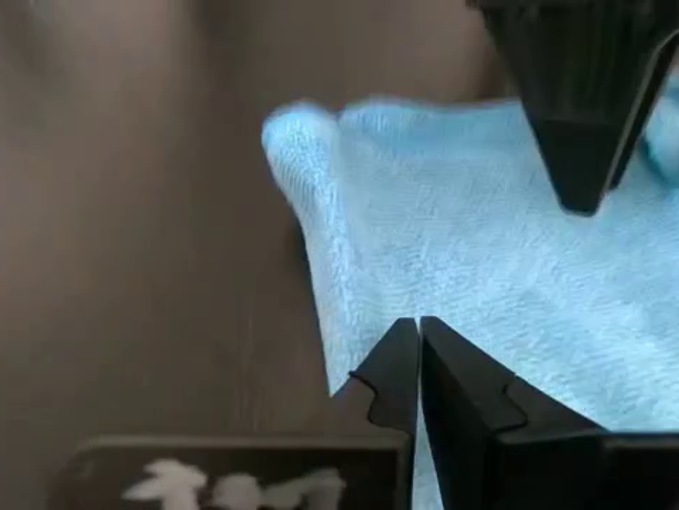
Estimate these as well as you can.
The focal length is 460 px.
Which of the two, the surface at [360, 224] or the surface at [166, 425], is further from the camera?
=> The surface at [360, 224].
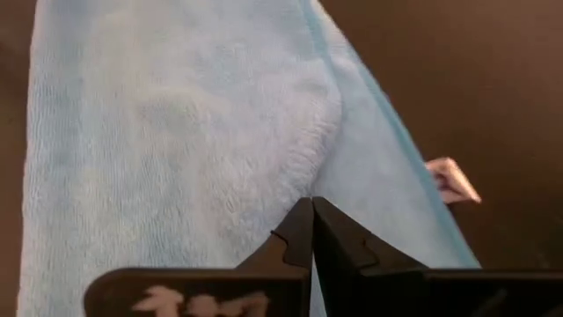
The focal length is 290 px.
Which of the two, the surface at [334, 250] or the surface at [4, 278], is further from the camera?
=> The surface at [4, 278].
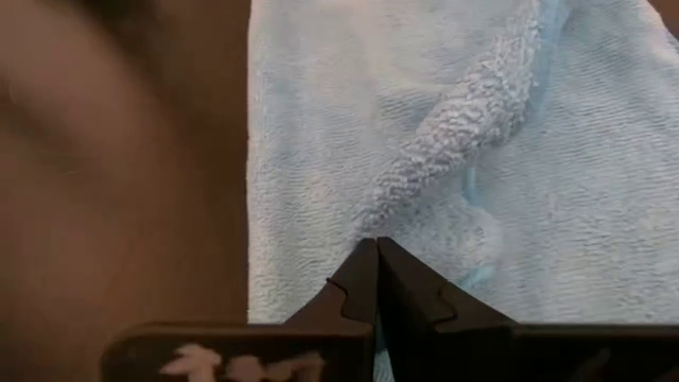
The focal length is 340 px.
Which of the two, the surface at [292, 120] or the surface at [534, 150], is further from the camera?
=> The surface at [292, 120].
